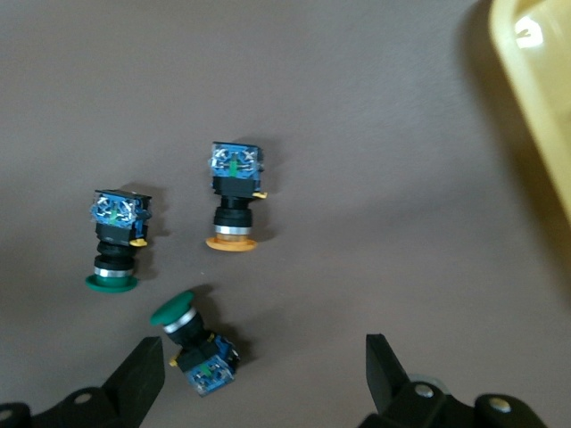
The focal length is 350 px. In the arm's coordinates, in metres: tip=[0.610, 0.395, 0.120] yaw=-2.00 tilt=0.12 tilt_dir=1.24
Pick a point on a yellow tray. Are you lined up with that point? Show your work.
Yellow tray: pixel (530, 30)
Going straight down, the gripper lands at: (290, 269)
Error right in the image ~ 0.172 m
Error up in the image ~ 0.177 m
Image right, in the arm's axes = (cos(yaw), sin(yaw)) = (cos(-2.00), sin(-2.00)) = (-0.416, -0.909)
Image up, in the arm's axes = (-sin(yaw), cos(yaw)) = (0.909, -0.416)
Move = error right * image right + error up * image up = 0.172 * (-0.416, -0.909) + 0.177 * (0.909, -0.416) = (0.089, -0.230) m
Target = tip + move = (0.610, 0.395) + (0.089, -0.230) = (0.699, 0.165) m
Distance to move = sqrt(0.089**2 + (-0.230)**2) = 0.247 m
Lined up (within 0.02 m)? 0.247 >= 0.02, so no
